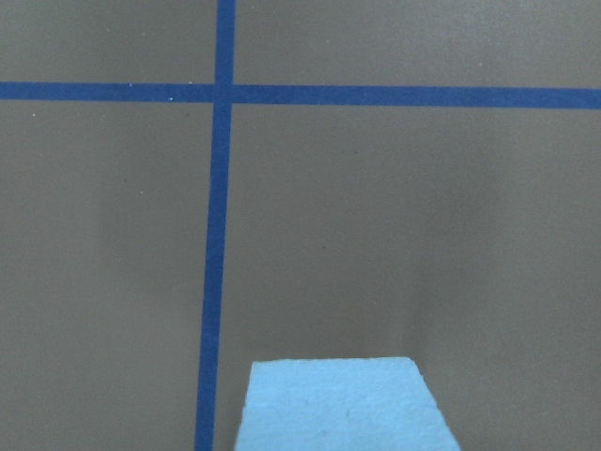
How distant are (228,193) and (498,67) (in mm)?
149

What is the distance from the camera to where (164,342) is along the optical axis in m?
0.229

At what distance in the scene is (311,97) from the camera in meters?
0.223

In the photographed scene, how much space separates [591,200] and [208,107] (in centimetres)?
19.6

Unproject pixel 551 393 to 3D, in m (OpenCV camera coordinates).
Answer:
(0.122, 0.082, 0.210)

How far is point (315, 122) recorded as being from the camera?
222mm

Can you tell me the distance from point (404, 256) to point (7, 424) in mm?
233

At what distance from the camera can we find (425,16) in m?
0.218

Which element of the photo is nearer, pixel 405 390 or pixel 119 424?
pixel 405 390

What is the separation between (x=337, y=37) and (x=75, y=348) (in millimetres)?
215

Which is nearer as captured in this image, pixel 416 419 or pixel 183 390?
pixel 416 419

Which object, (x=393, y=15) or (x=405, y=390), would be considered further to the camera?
(x=393, y=15)

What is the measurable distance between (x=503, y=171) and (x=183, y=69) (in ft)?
0.564

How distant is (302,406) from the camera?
5.39 inches

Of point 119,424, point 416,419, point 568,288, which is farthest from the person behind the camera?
point 119,424

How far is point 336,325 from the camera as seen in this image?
220 millimetres

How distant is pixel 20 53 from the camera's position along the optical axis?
239 millimetres

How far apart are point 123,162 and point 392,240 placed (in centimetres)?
14.8

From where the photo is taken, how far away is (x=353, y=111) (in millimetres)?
220

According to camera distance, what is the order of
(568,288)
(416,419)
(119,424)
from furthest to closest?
1. (119,424)
2. (568,288)
3. (416,419)

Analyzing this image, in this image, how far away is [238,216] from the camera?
22.6 centimetres

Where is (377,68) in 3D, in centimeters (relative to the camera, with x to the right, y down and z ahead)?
(3.9, -7.9, 22.0)

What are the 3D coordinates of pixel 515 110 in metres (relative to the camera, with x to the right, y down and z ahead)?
(0.106, -0.056, 0.213)
